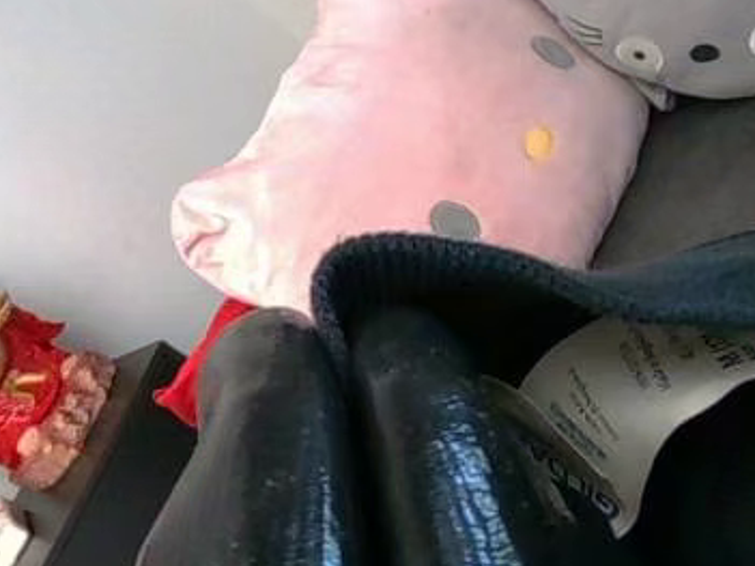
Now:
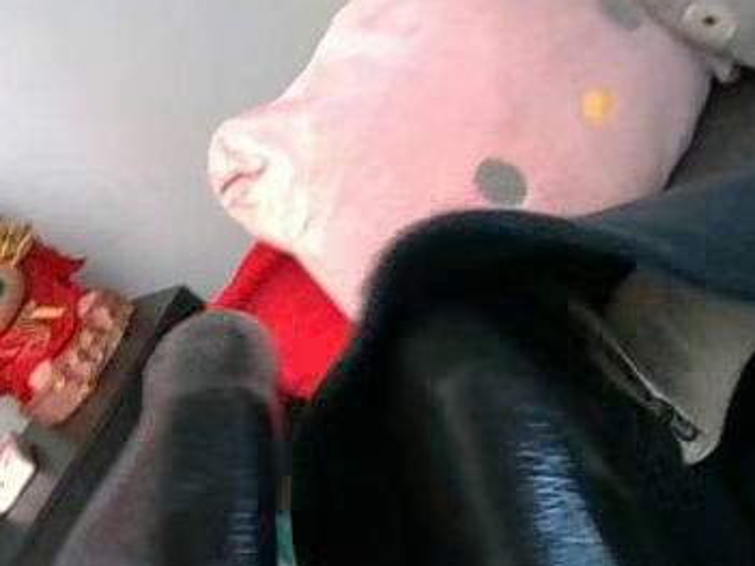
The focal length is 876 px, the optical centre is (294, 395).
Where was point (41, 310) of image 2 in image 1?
[24, 377]
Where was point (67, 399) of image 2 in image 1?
[56, 462]
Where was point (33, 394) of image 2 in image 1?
[22, 460]
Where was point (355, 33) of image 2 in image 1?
[303, 91]
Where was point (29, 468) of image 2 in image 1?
[23, 534]
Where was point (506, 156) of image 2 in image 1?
[457, 198]
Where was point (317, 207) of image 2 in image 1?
[279, 262]
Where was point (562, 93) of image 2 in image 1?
[505, 134]
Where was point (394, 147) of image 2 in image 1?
[349, 197]
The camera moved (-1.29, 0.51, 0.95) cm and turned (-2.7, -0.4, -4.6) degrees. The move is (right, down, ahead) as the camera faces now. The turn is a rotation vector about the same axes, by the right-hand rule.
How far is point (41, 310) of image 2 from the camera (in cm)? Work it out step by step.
Match in image 1: (24, 377)
Lens distortion: small
Corrected for the turn = (24, 377) rotated by (2.7, 0.4, 4.6) degrees = (34, 314)
Shift in x = 34 - 41 = -7 px, too small to triangulate
Depth: about 148.9 cm
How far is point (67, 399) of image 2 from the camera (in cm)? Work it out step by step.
Match in image 1: (56, 462)
Lens distortion: small
Corrected for the turn = (56, 462) rotated by (2.7, 0.4, 4.6) degrees = (60, 402)
Shift in x = 60 - 67 = -7 px, too small to triangulate
Depth: about 147.9 cm
